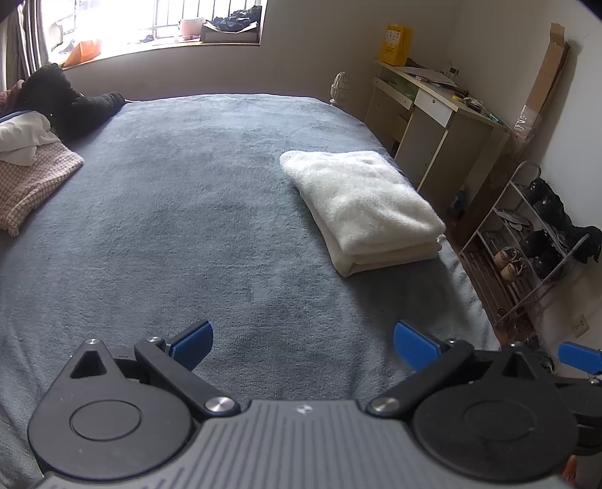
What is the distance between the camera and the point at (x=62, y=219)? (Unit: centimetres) About 42.4 centimetres.
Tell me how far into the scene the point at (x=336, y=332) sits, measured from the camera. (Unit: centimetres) About 40.7 centimetres.
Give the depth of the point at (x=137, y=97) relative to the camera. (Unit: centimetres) About 134.9 centimetres.
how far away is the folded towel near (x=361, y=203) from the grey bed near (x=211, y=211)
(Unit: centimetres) About 27.5 centimetres.
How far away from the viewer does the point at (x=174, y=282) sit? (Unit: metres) About 0.409 metres.
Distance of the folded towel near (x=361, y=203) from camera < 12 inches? No.
